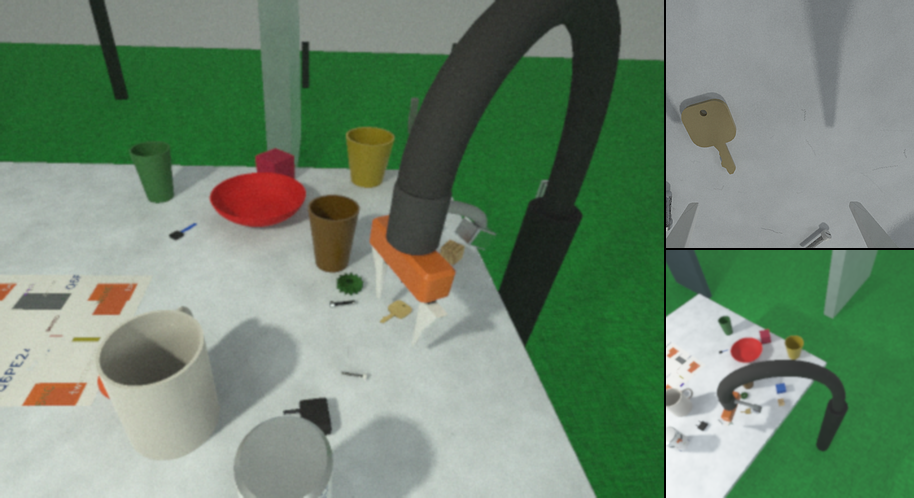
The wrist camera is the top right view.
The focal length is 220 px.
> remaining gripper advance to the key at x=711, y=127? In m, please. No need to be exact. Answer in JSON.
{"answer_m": 0.03}
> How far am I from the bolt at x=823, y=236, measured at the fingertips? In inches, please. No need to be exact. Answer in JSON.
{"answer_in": 3}
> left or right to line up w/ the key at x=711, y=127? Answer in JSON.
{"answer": "left"}
